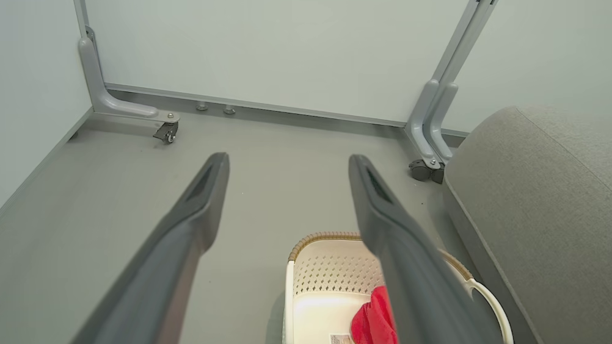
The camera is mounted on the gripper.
(1) Looking at this photo, is point column 543, row 183 or point column 211, row 81 farther from where the picture was taken?
Solution: point column 211, row 81
(2) Report the point-to-point distance between point column 411, row 296 and point column 543, row 183.
Solution: 582 mm
(3) which one closer to camera, point column 438, row 203 or point column 411, row 296?
Solution: point column 411, row 296
(4) Of the two, point column 26, row 288 and point column 67, row 106, which one is farther back?
Solution: point column 67, row 106
(5) I want to know how far point column 273, row 71 is from the camera.
Solution: 836 mm
(6) How far is it from point column 26, row 288 over to point column 67, row 106?
Solution: 370 mm
